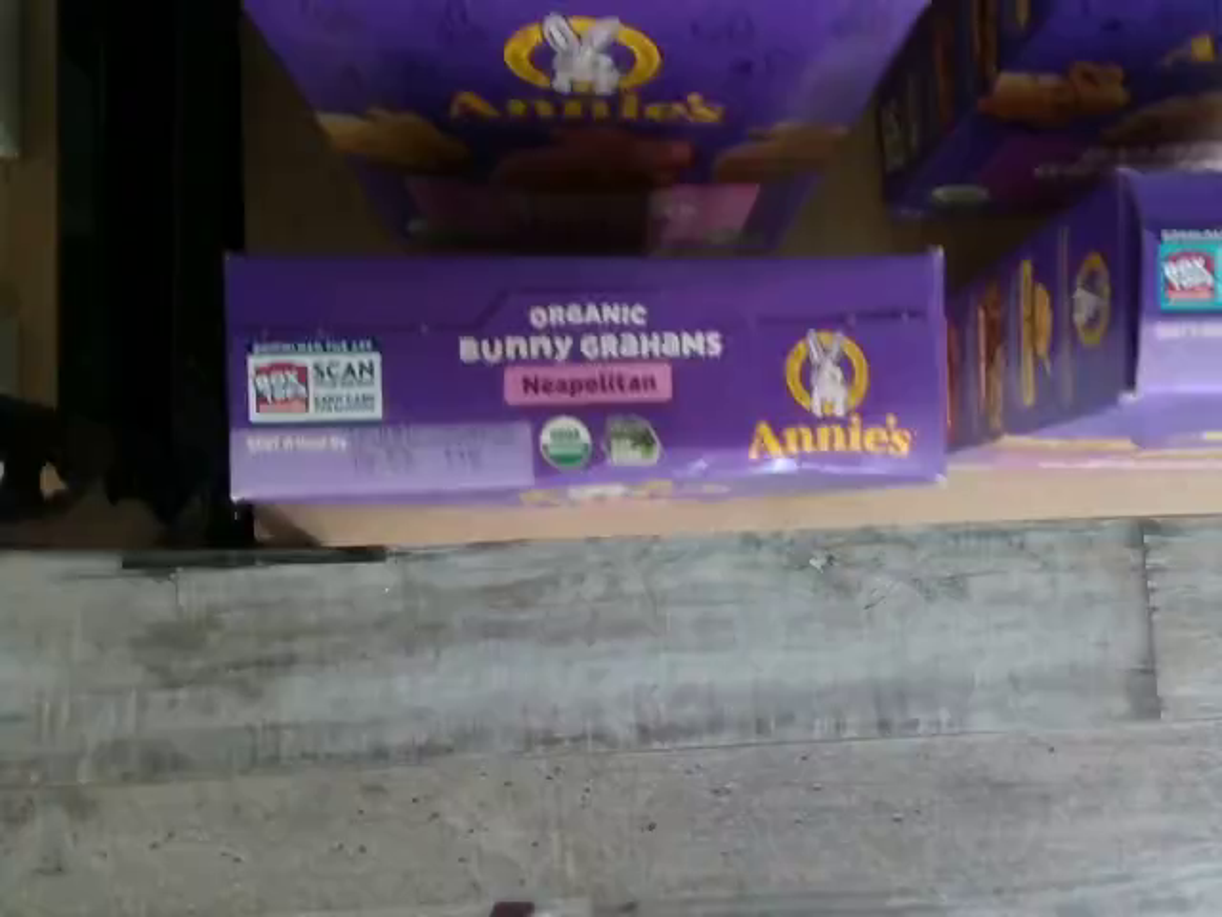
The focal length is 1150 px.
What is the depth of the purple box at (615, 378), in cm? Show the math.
Real span: about 13.4 cm
Endpoints: (230, 382), (944, 376)
Span in the image = sqrt((944 - 230)^2 + (382 - 376)^2) = 714 px
Distance from the camera = focal length * real span / span in the image = 1150 * 13.4 / 714 = 21.6 cm
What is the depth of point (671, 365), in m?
0.21
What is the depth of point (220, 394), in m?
0.36
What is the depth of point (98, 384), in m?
0.35
